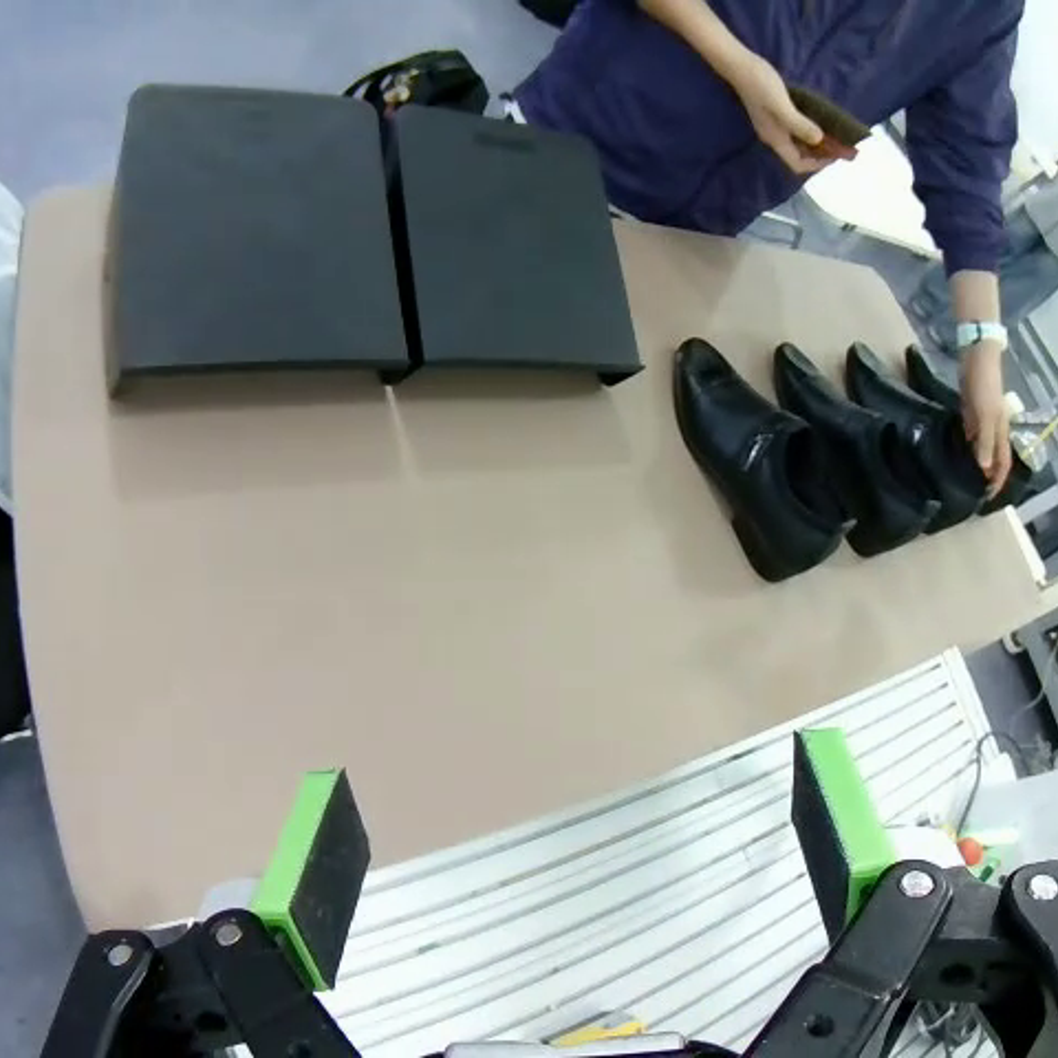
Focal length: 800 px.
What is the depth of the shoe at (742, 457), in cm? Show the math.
Actual size ≈ 10.5 cm
Endpoints: (708, 477), (805, 423)
Size in the image = √((805 − 708)² + (477 − 423)²) = 111 px
Depth = focal length × actual size ÷ size in the image = 800 × 10.5 ÷ 111 = 75.7 cm
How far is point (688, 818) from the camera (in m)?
0.764
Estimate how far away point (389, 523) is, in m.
0.588
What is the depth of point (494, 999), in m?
0.600
